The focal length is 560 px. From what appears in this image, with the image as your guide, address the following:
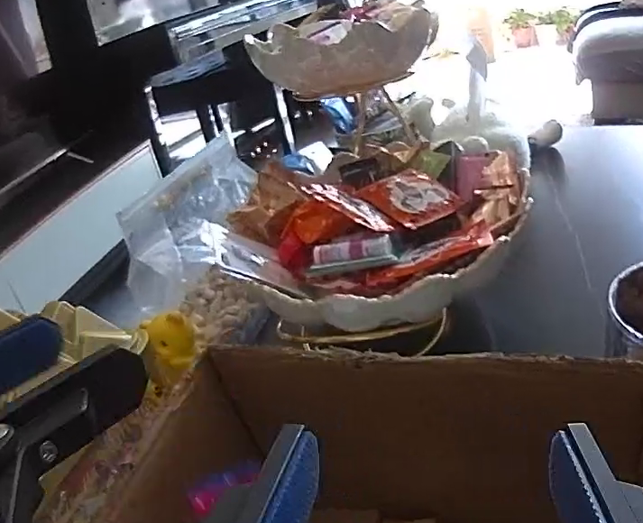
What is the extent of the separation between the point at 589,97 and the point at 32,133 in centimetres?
183.2

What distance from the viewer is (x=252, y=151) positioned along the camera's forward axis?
2352mm

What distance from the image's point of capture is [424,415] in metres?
0.256

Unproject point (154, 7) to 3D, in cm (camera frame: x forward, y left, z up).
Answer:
(180.4, 63.6, 90.3)

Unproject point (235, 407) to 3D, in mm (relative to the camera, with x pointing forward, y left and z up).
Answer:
(309, 51, -82)

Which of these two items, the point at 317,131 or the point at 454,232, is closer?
the point at 454,232

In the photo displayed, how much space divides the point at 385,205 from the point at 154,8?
171.0 centimetres

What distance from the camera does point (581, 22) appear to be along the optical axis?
6.124 feet

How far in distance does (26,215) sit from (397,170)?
1195mm

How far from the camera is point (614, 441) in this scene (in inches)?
8.72

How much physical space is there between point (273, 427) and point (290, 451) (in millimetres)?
209

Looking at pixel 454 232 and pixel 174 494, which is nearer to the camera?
pixel 174 494

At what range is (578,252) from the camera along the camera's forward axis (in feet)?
1.751

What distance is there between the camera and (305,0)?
2.238 meters

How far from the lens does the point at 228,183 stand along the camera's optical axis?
2.026ft

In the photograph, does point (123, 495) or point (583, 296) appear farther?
point (583, 296)

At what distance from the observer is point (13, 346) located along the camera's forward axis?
16.1cm

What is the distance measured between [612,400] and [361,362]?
0.115 meters

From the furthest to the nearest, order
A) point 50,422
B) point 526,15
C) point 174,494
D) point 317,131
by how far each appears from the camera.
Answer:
1. point 526,15
2. point 317,131
3. point 174,494
4. point 50,422

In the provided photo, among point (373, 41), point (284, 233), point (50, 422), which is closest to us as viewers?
point (50, 422)

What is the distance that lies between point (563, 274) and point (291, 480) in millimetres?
477

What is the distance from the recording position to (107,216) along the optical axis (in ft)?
4.965

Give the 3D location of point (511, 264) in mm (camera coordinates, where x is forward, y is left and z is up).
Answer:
(547, -194, -3)
